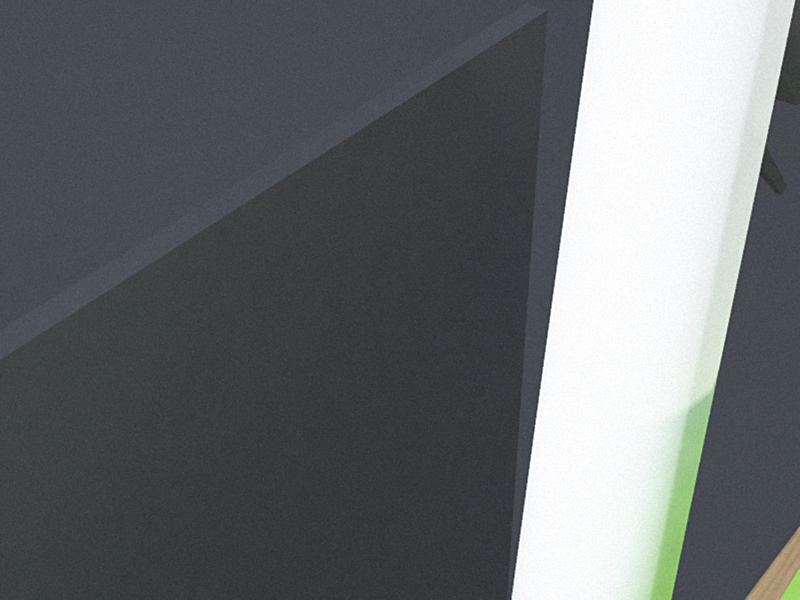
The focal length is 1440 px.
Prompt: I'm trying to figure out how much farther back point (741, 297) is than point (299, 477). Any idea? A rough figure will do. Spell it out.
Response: one hundred fourteen centimetres

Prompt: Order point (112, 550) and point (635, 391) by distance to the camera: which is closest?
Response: point (635, 391)

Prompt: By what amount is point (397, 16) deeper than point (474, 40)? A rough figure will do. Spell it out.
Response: one hundred ninety-two centimetres

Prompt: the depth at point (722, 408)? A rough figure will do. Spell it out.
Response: two hundred one centimetres

